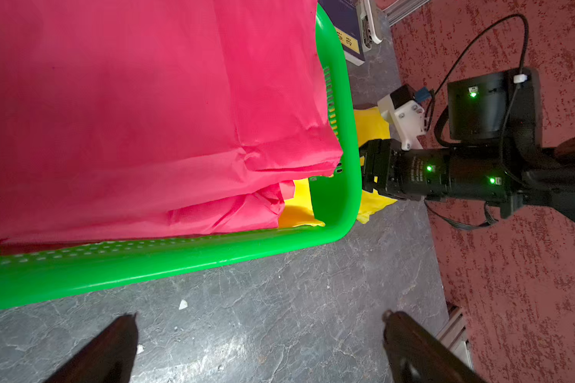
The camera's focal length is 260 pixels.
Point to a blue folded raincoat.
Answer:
I can't find the blue folded raincoat in this picture.
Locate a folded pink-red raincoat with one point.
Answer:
(134, 89)
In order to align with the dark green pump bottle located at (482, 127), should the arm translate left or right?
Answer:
I can't spot any dark green pump bottle.
